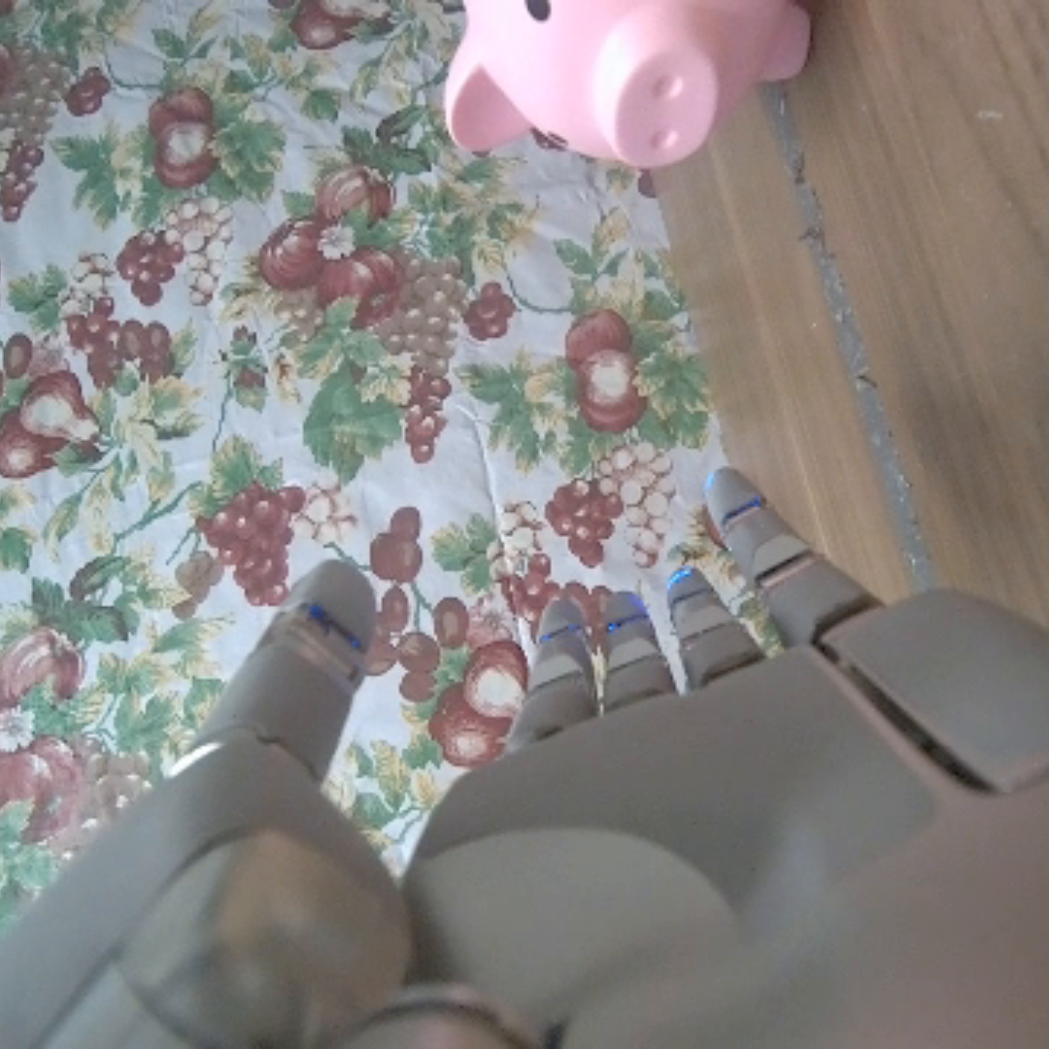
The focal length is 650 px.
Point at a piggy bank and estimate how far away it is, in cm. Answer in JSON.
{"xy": [616, 74], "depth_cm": 18.4}
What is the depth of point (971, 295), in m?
0.176
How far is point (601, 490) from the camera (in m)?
0.510
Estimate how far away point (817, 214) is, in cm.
25.7
